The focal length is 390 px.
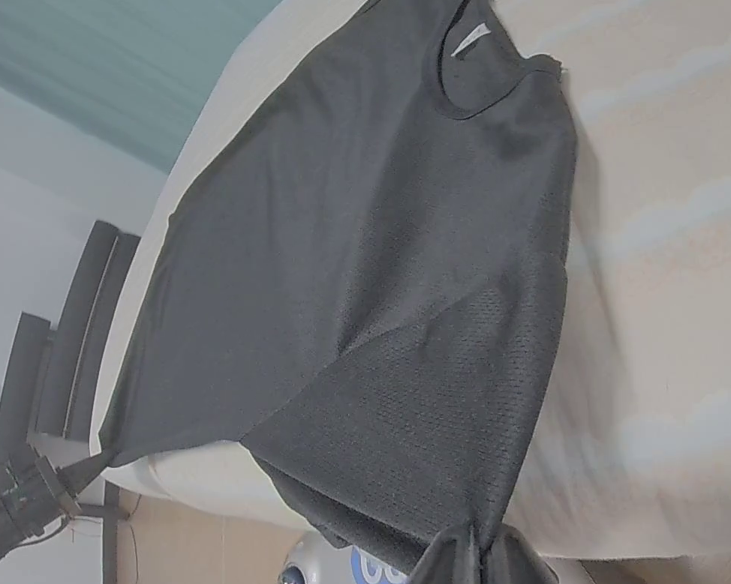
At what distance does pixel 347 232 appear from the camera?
24.3cm

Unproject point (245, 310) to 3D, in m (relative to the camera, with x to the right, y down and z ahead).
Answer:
(-0.097, 0.014, 0.318)

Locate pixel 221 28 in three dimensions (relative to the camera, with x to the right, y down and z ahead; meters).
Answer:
(-0.710, -1.181, 1.620)

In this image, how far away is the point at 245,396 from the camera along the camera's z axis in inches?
10.76

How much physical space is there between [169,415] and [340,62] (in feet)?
1.25

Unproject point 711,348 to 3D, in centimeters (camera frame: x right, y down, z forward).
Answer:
(10.8, 1.6, 9.1)

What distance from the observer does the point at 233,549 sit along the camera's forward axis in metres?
1.05

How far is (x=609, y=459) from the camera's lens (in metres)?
0.10

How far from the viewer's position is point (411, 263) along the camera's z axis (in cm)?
19.2

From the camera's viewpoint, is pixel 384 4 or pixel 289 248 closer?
pixel 289 248

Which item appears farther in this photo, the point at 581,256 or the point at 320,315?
the point at 320,315

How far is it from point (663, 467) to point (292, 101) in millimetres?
463

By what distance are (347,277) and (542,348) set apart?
0.424 ft

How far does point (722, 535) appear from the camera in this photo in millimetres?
74

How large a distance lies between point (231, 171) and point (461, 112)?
370mm

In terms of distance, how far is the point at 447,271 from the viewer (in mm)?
170

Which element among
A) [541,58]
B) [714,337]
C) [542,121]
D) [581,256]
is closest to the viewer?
[714,337]

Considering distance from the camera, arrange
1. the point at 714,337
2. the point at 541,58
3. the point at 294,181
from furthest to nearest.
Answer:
the point at 294,181
the point at 541,58
the point at 714,337

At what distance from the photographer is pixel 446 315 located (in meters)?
0.15

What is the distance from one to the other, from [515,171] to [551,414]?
108mm

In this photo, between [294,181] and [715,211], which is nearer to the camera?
[715,211]

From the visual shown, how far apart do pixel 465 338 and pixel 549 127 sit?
0.11 metres

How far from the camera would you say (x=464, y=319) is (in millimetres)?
141
